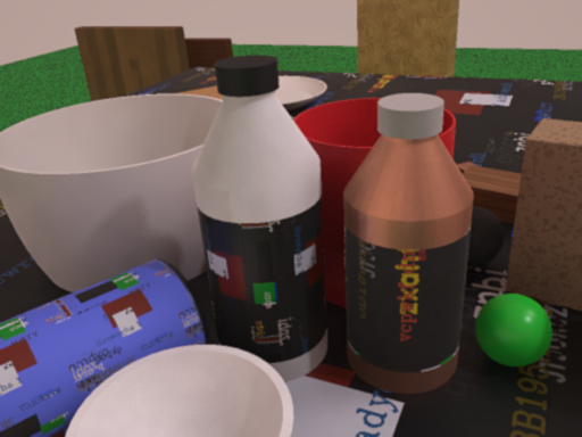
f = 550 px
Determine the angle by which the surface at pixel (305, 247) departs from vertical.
Roughly 0 degrees.
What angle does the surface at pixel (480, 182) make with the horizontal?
Roughly 2 degrees.
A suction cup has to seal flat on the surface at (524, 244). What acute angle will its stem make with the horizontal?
Roughly 0 degrees.
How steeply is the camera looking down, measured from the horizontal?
Roughly 27 degrees.
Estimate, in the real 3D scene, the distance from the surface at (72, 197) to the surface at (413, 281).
Roughly 21.6 centimeters.
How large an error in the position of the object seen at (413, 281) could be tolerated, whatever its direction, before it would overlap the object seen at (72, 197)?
Roughly 11.9 centimeters.
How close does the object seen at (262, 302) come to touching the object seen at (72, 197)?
Roughly 5.4 centimeters.
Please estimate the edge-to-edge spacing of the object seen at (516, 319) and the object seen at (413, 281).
Roughly 0.9 centimeters.
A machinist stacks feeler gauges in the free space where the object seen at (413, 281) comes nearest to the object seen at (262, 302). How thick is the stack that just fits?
Roughly 1.2 centimeters.
